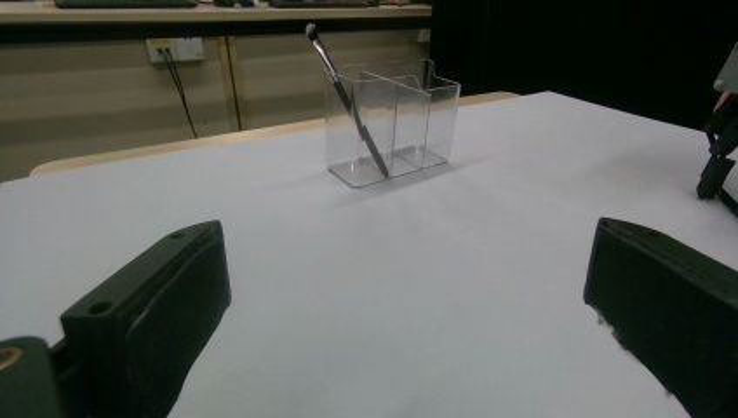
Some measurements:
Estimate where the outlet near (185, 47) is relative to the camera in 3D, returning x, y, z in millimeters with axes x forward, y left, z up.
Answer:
(1263, 621, 542)
